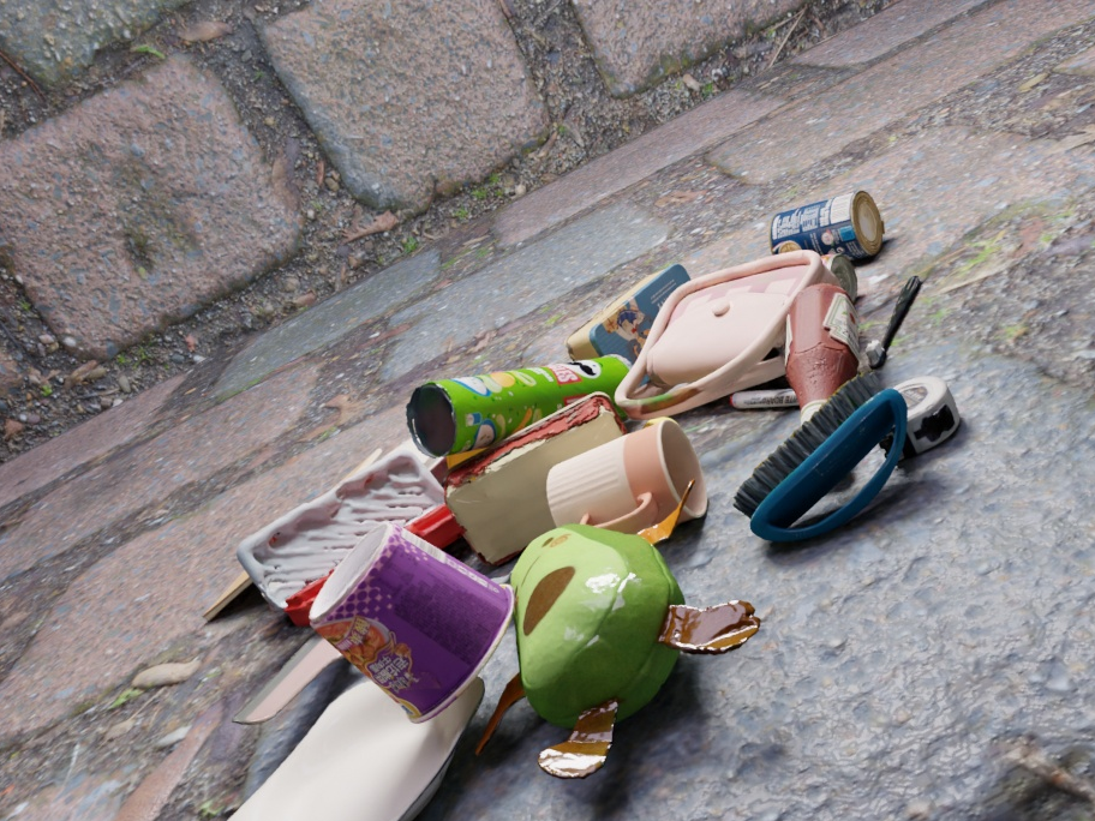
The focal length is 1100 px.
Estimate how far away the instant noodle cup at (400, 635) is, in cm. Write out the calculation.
Edge pixels: (348, 554), (478, 674)
Real size across the line of sight: about 11.8 cm
Size in pixels = sqrt((478 - 348)^2 + (674 - 554)^2) = 177 px
Distance = focal length * real size / size in pixels = 1100 * 11.8 / 177 = 73.3 cm
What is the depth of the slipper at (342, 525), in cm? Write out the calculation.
Edge pixels: (253, 581), (442, 460)
Real size across the line of sight: about 23.1 cm
Size in pixels = sqrt((442 - 253)^2 + (581 - 460)^2) = 224 px
Distance = focal length * real size / size in pixels = 1100 * 23.1 / 224 = 113.4 cm
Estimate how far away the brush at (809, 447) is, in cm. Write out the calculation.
Edge pixels: (759, 536), (905, 399)
Real size across the line of sight: about 14.2 cm
Size in pixels = sqrt((905 - 759)^2 + (536 - 399)^2) = 200 px
Distance = focal length * real size / size in pixels = 1100 * 14.2 / 200 = 78.1 cm
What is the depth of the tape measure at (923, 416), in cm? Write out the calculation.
Edge pixels: (921, 376), (932, 448)
Real size across the line of sight: about 5.5 cm
Size in pixels = sqrt((932 - 921)^2 + (448 - 376)^2) = 73 px
Distance = focal length * real size / size in pixels = 1100 * 5.5 / 73 = 82.9 cm
